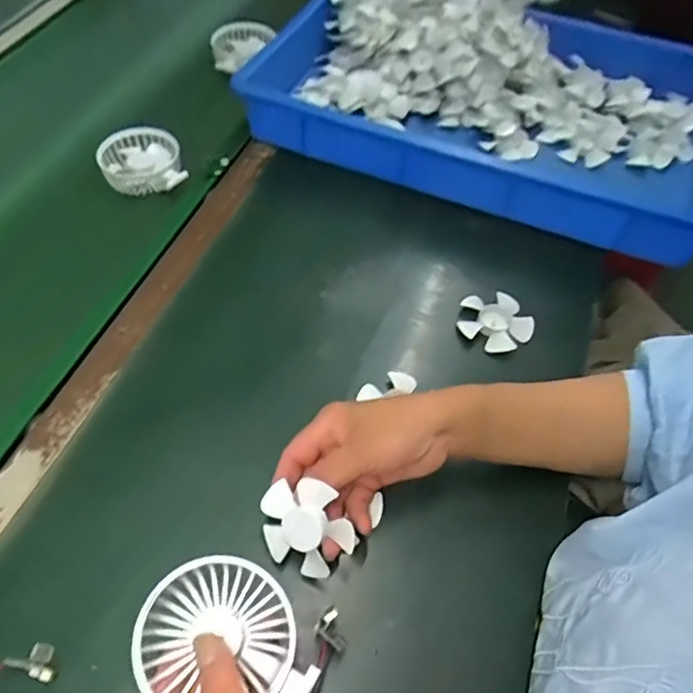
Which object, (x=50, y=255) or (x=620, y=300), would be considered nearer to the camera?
(x=50, y=255)

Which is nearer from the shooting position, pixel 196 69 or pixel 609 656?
pixel 609 656

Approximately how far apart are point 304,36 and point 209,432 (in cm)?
61.7

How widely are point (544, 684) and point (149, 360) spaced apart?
1.316 ft

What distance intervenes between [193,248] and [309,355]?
178 mm

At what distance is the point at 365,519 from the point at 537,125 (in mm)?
593

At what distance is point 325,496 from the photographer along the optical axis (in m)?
0.37

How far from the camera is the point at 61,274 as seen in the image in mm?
537

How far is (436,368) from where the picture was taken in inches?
20.74

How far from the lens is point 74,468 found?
1.414ft

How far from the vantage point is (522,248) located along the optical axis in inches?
25.31

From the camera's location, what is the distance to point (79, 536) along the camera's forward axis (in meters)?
0.41

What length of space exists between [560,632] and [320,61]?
83.0 centimetres

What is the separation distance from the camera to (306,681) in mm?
296

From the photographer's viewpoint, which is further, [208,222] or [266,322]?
[208,222]

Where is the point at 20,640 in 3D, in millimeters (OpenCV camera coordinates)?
(-229, 207, 355)

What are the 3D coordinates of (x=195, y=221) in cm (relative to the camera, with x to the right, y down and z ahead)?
(-17.2, -13.9, 62.5)

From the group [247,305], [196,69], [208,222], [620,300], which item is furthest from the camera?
[620,300]

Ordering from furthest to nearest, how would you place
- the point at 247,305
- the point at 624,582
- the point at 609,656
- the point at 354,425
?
the point at 247,305, the point at 354,425, the point at 624,582, the point at 609,656

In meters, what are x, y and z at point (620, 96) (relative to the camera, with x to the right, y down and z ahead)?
(0.378, -0.340, 0.799)

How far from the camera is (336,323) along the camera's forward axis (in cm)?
54.7

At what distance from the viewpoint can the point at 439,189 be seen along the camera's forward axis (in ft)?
2.13

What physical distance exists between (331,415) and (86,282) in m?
0.31
